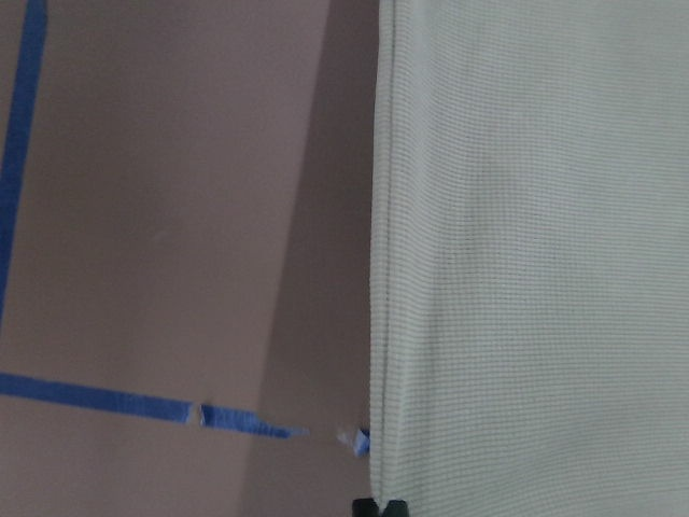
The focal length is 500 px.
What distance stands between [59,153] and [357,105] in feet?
0.430

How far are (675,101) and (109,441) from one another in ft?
0.973

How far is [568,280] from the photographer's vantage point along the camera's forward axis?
225 mm

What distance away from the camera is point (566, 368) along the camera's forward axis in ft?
0.733

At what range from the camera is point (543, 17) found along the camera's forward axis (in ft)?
0.721

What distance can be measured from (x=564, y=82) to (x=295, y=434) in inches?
7.81

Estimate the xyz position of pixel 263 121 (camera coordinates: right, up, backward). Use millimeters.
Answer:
(-36, 62, -220)

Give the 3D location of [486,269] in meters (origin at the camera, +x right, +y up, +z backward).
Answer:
(0.060, -0.004, -0.214)

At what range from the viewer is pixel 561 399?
22.1 centimetres

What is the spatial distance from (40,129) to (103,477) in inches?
6.10

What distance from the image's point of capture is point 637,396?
23.1 centimetres

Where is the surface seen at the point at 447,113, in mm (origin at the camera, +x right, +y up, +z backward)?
(45, 65, -219)

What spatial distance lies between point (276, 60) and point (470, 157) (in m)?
0.095

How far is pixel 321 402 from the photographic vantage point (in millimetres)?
225

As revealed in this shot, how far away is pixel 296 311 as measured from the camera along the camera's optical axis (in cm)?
22.3

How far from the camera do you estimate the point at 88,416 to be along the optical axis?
0.724ft

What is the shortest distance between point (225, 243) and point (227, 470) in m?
0.102

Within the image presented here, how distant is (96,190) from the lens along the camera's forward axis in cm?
21.7
